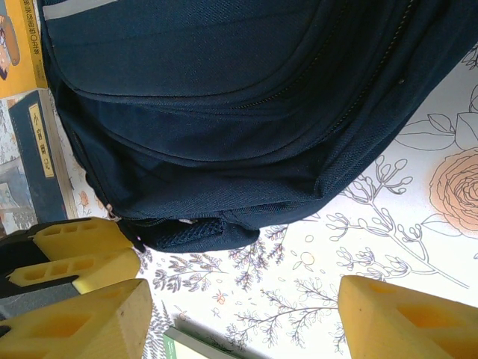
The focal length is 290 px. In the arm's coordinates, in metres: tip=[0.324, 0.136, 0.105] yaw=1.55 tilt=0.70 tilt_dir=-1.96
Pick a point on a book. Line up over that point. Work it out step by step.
Book: pixel (181, 345)
Going straight down, the gripper lands at: (344, 215)
Gap right in the picture: about -0.129 m
Gap up in the picture: about -0.143 m
Picture right, in the arm's axes = (cos(yaw), sin(yaw)) = (cos(1.55), sin(1.55)) = (0.021, 1.000)
Picture up, in the arm's axes = (-sin(yaw), cos(yaw)) = (-1.000, 0.021)
Move = gap right * picture right + gap up * picture up = -0.129 * (0.021, 1.000) + (-0.143) * (-1.000, 0.021) = (0.140, -0.132) m
New position = tip + move = (0.324, 0.136) + (0.140, -0.132) = (0.464, 0.004) m
Distance to move = sqrt(0.140^2 + (-0.132)^2) = 0.192 m
Lined up to begin with (within 0.02 m)? 0.192 >= 0.02, so no
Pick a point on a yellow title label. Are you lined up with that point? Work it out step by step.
Yellow title label: pixel (39, 131)
Going straight down, the gripper lands at: (344, 215)
Gap right in the picture: about -0.382 m
Gap up in the picture: about 0.042 m
Picture right, in the arm's axes = (cos(yaw), sin(yaw)) = (cos(1.55), sin(1.55)) = (0.021, 1.000)
Picture up, in the arm's axes = (-sin(yaw), cos(yaw)) = (-1.000, 0.021)
Move = gap right * picture right + gap up * picture up = -0.382 * (0.021, 1.000) + 0.042 * (-1.000, 0.021) = (-0.050, -0.381) m
New position = tip + move = (0.324, 0.136) + (-0.050, -0.381) = (0.274, -0.245) m
Distance to move = sqrt((-0.050)^2 + (-0.381)^2) = 0.384 m
Lined up (within 0.02 m)? 0.384 >= 0.02, so no
